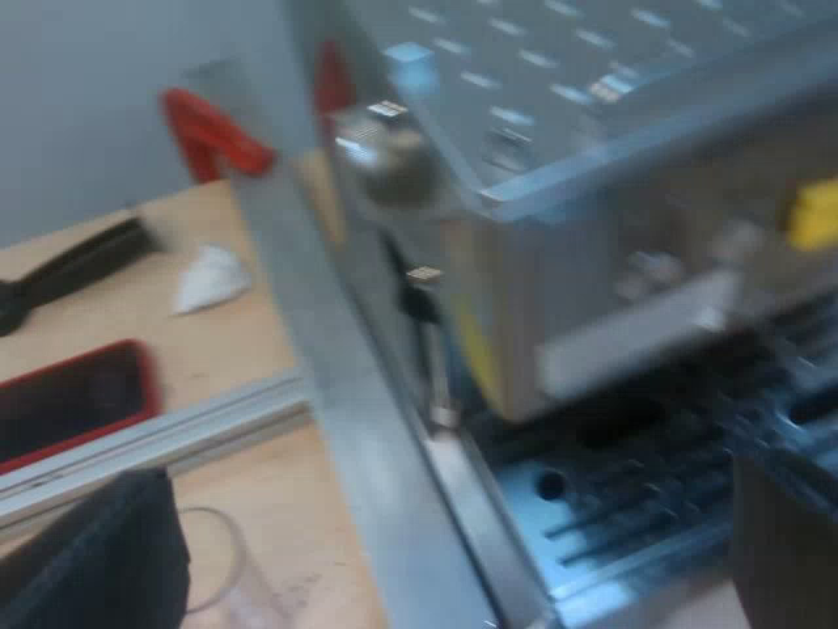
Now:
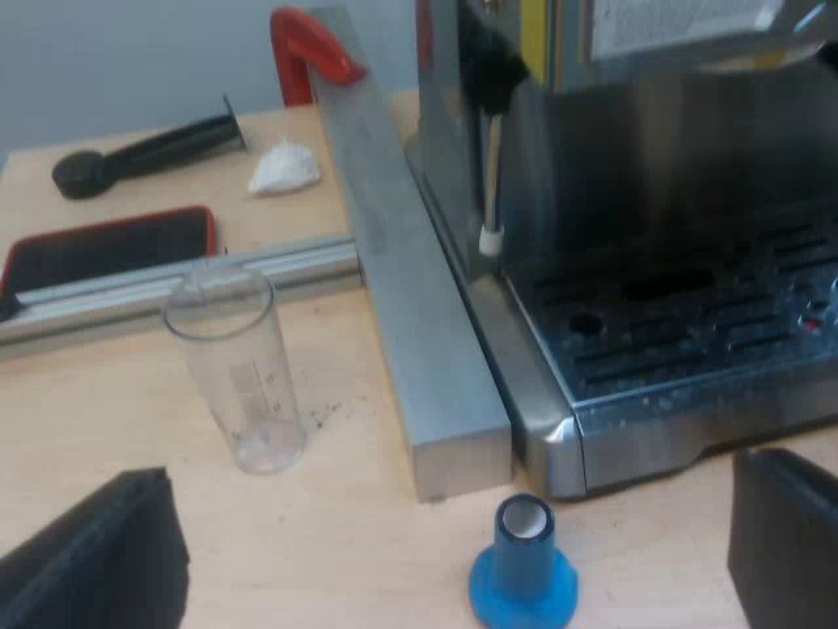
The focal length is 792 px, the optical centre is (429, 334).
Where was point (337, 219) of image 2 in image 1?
[274, 330]
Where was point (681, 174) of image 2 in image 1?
hidden
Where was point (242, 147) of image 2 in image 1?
[157, 248]
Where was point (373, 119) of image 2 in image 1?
[297, 223]
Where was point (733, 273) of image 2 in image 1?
[684, 404]
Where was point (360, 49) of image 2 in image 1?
[267, 122]
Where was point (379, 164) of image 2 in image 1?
[312, 286]
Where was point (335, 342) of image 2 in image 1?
[299, 495]
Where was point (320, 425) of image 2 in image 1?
[302, 603]
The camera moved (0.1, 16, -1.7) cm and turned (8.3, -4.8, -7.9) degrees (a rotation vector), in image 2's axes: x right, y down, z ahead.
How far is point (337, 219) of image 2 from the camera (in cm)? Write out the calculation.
Same point in image 1: (274, 330)
Lens distortion: small
With the camera's turn undone = (274, 330) rotated by (-8.3, 4.8, 7.9) degrees = (335, 428)
Parallax in y = 428 - 219 = 209 px
Pixels from centre = 428 - 334 = 94 px
Depth = (focal length * move down - pixels from centre * move ahead) / parallax = (792 * 16 - 94 * (-1.7)) / 209 = (12672 - (-159.8)) / 209 = 12831.8 / 209 = 61.4 cm
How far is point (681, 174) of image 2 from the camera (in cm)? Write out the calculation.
Same point in image 1: hidden, so can't triangulate
Depth by eye: about 45.2 cm
